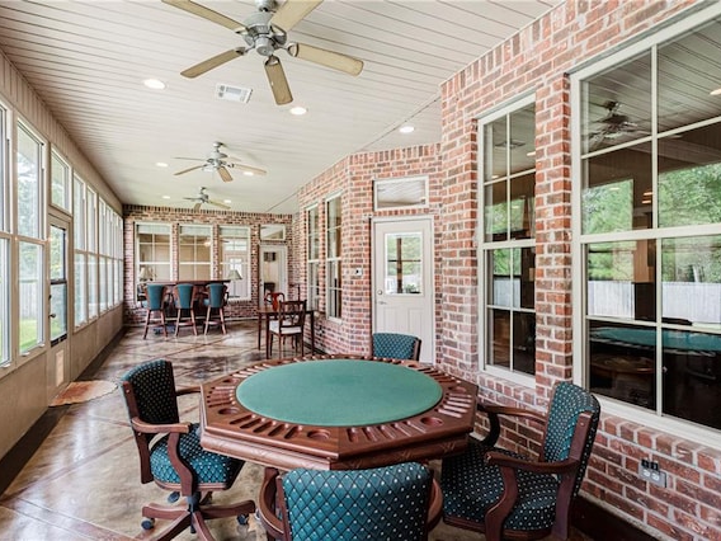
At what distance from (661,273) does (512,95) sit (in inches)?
59.5

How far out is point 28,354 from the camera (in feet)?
10.5

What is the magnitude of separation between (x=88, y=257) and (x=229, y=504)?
4941 mm

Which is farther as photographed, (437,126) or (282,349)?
(282,349)

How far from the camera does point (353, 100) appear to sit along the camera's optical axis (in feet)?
11.8

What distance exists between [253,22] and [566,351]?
8.66ft

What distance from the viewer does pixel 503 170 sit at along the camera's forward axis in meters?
2.91

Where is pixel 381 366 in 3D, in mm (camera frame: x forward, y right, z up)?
(2439, 133, -616)

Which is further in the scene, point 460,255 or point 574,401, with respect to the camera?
point 460,255

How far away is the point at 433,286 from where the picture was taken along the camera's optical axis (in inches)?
194

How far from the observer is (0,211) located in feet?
9.14

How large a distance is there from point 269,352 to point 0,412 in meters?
3.66

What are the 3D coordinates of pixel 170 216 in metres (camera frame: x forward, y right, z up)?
(9.83, -4.98, 1.42)

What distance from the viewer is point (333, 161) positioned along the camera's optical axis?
18.7 feet

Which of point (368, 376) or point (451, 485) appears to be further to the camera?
point (368, 376)

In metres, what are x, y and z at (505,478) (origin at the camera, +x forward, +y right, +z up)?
(1.45, 0.55, -0.79)

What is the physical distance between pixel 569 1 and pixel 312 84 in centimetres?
192

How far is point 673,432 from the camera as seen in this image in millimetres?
1839

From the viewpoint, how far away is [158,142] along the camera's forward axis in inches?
187

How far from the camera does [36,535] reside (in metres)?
1.97

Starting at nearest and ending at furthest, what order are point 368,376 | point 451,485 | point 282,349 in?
point 451,485
point 368,376
point 282,349

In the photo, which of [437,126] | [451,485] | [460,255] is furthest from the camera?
[437,126]

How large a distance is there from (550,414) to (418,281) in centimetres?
326
